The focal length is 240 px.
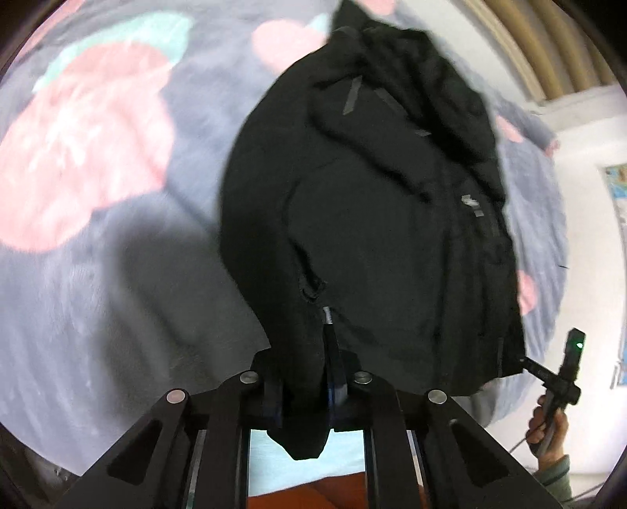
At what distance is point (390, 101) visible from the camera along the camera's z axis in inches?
9.12

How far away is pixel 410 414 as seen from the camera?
0.211 feet

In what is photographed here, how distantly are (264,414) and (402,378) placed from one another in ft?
0.59

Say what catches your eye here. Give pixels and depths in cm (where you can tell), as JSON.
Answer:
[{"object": "curved wooden headboard", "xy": [529, 43]}, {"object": "white wall", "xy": [588, 129]}, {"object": "grey blanket", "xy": [98, 274]}, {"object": "black jacket", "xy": [376, 219], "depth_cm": 19.9}, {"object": "poster", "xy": [617, 184]}]

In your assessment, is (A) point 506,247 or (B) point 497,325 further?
(A) point 506,247

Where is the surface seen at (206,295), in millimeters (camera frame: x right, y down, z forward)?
(-61, 17, 135)

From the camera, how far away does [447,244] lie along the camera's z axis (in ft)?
0.80

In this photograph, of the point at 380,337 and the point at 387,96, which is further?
the point at 387,96

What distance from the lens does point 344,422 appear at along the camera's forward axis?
6.6 cm

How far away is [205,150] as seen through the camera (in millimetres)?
138

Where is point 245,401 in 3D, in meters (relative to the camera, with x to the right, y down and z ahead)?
(-0.021, 0.044, 0.070)

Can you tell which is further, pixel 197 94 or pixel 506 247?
pixel 506 247

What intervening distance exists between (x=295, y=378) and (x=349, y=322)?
4.22 inches

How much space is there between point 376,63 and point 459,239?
0.848 feet

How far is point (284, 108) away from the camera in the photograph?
6.29 inches

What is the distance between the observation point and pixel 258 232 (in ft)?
0.42

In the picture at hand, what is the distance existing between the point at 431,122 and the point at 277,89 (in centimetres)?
23.4

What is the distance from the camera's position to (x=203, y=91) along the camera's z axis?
0.14 m
